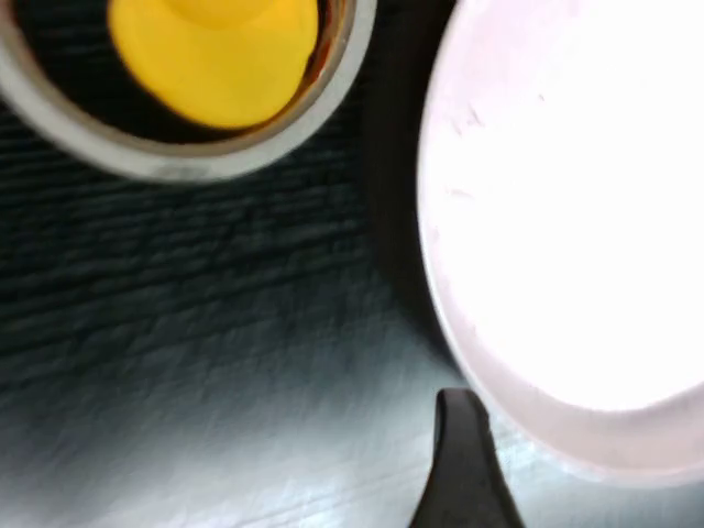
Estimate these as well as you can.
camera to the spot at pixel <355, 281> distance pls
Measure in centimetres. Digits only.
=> 20.8
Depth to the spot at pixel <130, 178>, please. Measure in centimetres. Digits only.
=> 18.3
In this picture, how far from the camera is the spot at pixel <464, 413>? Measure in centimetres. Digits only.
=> 9.9
